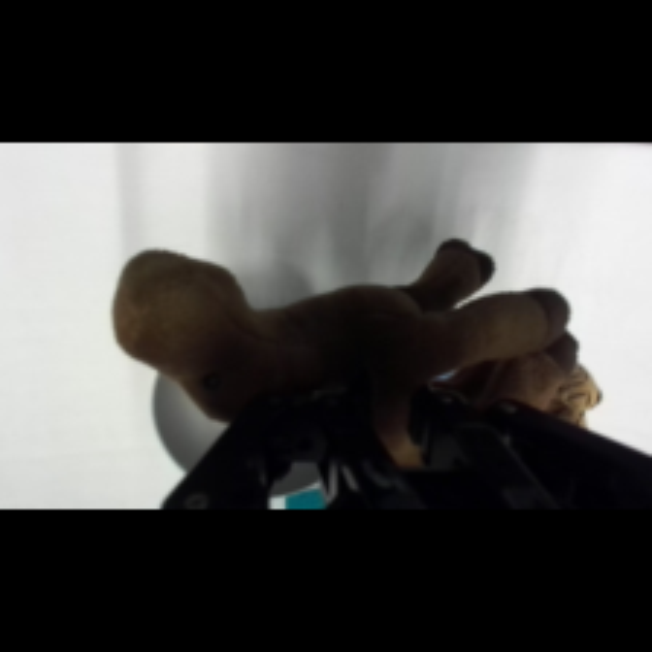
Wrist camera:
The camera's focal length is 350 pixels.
In the depth comparison of the bowl seen at (181,423) and point (630,315), the closer one is the bowl seen at (181,423).
In camera coordinates, point (560,248) has a depth of 333 millimetres.
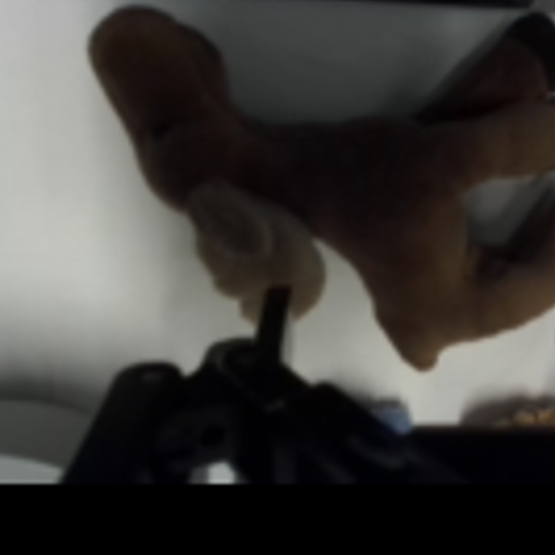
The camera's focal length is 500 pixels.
In the depth comparison of point (452,415) and point (360,123), the closer one is point (360,123).
In camera coordinates, the deer seen at (381,202) has a depth of 172 millimetres.
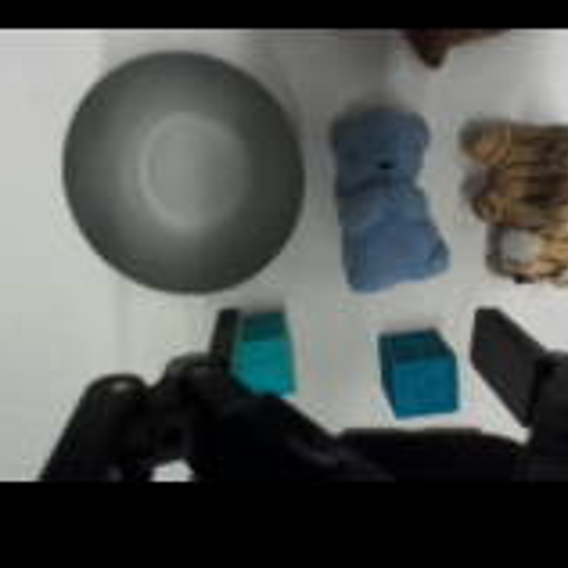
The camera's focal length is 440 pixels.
In camera coordinates, the soft blue toy seen at (386,199) has a depth of 307 millimetres.
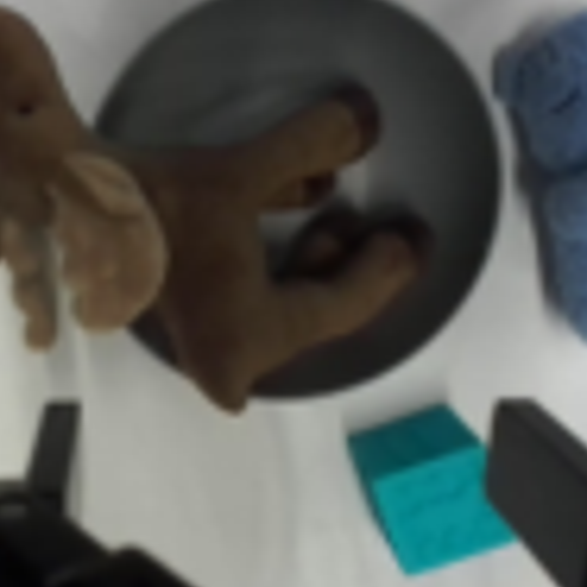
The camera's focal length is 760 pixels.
In camera coordinates, the grey bowl seen at (451,142) has a depth of 343 millimetres.
